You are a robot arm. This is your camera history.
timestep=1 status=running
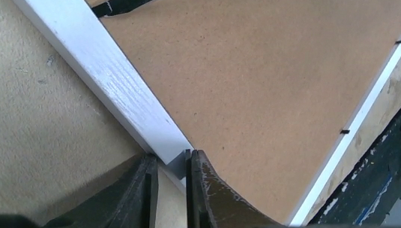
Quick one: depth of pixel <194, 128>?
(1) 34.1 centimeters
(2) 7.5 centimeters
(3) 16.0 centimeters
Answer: (3)
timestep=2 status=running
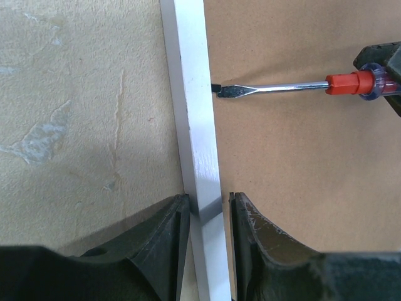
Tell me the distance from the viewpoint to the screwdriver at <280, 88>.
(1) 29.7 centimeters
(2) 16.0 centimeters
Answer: (2)
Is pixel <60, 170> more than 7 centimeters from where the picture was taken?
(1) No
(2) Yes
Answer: (2)
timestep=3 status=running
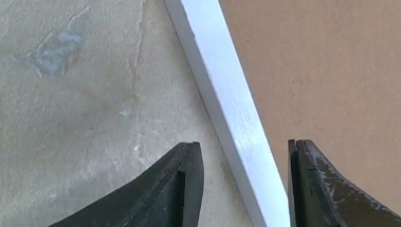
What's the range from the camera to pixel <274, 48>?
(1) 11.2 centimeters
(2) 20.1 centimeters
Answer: (2)
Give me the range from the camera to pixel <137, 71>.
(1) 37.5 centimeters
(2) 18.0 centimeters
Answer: (2)
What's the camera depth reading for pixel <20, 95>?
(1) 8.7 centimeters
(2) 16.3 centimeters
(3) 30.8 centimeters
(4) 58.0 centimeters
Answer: (2)
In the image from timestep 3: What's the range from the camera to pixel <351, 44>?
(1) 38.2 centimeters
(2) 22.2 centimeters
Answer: (2)
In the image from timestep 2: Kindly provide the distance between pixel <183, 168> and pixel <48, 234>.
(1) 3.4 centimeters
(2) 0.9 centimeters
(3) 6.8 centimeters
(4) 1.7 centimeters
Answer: (3)
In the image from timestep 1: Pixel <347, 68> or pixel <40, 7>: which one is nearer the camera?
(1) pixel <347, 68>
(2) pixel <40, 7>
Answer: (2)
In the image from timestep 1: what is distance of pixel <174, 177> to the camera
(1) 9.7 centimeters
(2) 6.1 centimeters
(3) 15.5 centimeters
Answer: (3)
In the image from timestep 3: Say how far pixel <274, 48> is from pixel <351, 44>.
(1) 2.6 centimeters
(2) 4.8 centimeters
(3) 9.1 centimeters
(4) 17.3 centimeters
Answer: (2)
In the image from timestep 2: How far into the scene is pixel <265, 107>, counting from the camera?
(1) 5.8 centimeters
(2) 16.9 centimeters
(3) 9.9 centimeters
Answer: (2)
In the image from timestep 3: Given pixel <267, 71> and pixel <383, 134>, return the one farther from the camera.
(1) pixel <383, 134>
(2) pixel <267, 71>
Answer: (1)
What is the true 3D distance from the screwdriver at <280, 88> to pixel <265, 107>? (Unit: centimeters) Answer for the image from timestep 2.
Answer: 1.6 centimeters
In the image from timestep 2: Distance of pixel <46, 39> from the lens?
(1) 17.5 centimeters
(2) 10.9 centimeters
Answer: (2)
